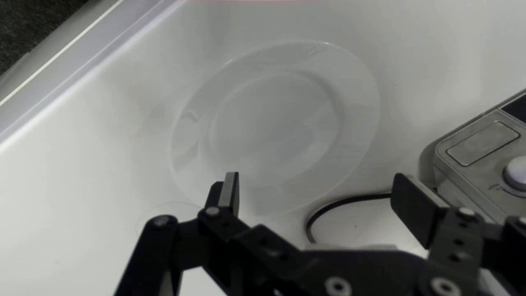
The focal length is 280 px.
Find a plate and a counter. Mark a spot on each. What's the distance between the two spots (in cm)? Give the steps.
Plate: at (273, 123), depth: about 24.8 cm
Counter: at (415, 54), depth: about 24.2 cm
Offset across the image: about 13.5 cm
Depth offset = 24.8 - 24.2 = 0.6 cm
Distance = sqrt(offset across the image^2 + depth offset^2) = sqrt(13.5^2 + 0.6^2) = 13.5 cm
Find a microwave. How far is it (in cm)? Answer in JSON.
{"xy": [481, 148], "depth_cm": 28.7}
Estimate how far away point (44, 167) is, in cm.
21.6
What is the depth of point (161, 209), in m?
0.279
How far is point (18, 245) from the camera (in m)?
0.260
